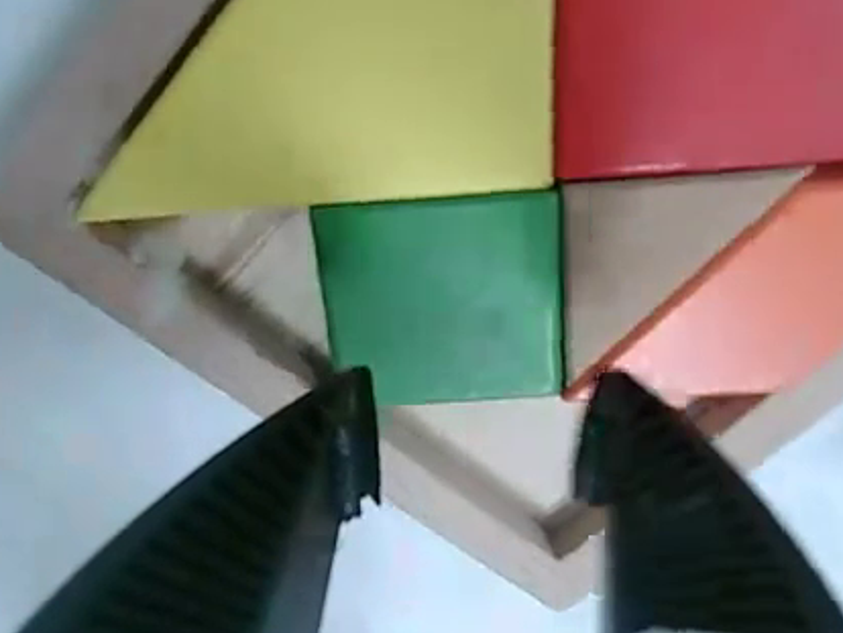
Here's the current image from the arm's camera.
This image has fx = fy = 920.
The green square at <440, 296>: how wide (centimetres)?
4.0cm
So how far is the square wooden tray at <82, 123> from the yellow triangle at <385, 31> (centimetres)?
4.9cm
